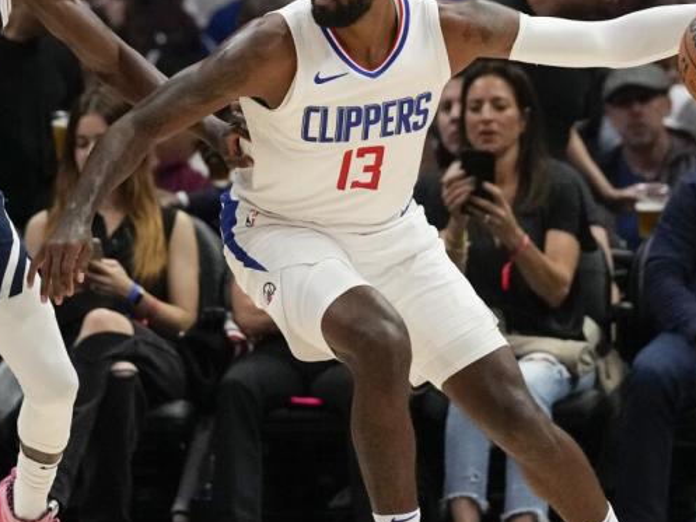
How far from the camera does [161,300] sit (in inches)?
649

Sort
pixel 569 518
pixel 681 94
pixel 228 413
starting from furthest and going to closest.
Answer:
pixel 681 94 > pixel 228 413 > pixel 569 518

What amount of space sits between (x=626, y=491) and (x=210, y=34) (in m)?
6.40

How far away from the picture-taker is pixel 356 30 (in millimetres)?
11954

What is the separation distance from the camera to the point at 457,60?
40.1 feet

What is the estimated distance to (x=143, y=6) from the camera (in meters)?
21.6

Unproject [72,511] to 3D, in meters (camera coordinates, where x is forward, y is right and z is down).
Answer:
(16.50, -1.02, 0.93)

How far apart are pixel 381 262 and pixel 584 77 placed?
5.66 meters

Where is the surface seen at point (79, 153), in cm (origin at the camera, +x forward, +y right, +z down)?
(1632, -99, -40)

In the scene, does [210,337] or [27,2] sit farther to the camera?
[210,337]

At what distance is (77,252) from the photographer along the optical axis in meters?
11.1

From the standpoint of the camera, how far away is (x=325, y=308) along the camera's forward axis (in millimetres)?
11590

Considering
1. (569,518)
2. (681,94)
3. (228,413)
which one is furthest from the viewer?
(681,94)

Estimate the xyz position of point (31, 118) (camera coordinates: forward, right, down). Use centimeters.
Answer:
(1806, -129, -58)

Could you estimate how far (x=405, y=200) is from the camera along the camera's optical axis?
12305 mm

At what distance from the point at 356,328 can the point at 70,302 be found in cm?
493

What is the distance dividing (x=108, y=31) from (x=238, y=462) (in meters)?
2.91

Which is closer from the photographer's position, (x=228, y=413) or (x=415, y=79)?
(x=415, y=79)

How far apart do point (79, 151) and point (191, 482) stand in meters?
1.35

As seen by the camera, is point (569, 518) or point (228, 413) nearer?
point (569, 518)

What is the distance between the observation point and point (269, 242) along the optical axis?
12139mm

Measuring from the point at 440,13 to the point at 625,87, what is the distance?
6.14 metres

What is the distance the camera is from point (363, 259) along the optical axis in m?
12.1
